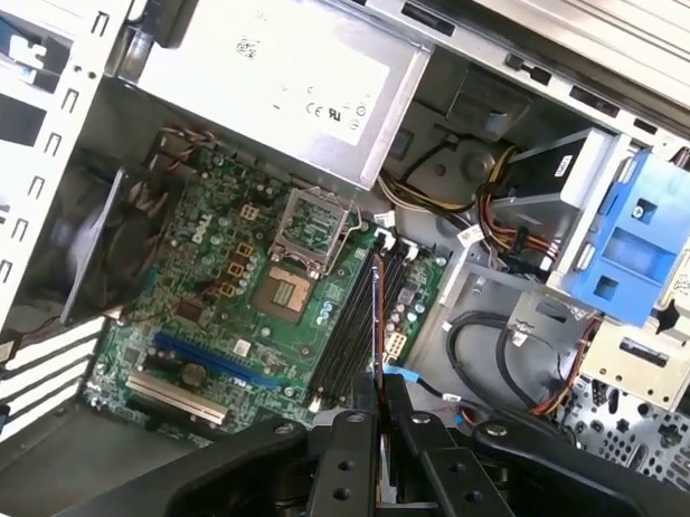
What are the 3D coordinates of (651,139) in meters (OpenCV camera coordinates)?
(0.154, -0.060, 0.221)

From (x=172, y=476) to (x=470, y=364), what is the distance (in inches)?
13.75

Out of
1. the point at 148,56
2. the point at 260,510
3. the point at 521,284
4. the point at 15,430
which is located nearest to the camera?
the point at 260,510

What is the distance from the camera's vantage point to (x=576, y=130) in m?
0.245

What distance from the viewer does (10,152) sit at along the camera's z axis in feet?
1.212

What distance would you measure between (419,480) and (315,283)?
0.281m

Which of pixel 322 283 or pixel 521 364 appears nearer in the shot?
pixel 322 283

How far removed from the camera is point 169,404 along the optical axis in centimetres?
37.2

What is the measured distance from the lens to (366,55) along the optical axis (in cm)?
22.2

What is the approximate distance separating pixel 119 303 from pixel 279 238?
0.417 feet

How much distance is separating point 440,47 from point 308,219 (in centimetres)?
18.2

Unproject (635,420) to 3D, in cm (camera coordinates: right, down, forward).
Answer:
(20.7, 11.6, 30.8)

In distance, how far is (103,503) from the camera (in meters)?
0.077

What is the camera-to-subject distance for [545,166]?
10.45 inches

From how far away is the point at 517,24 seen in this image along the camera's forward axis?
0.683 feet

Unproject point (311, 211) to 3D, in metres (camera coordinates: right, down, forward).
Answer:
(-0.028, -0.039, 0.365)

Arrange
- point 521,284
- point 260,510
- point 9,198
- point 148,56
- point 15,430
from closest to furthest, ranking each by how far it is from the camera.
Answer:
point 260,510, point 148,56, point 521,284, point 15,430, point 9,198

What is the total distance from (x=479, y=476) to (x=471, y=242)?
0.929 ft

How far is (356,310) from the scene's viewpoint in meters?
0.370

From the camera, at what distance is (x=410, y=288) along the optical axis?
1.228 feet

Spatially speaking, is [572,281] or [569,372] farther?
[569,372]

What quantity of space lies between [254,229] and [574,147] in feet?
0.788

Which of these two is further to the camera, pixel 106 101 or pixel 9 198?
pixel 9 198
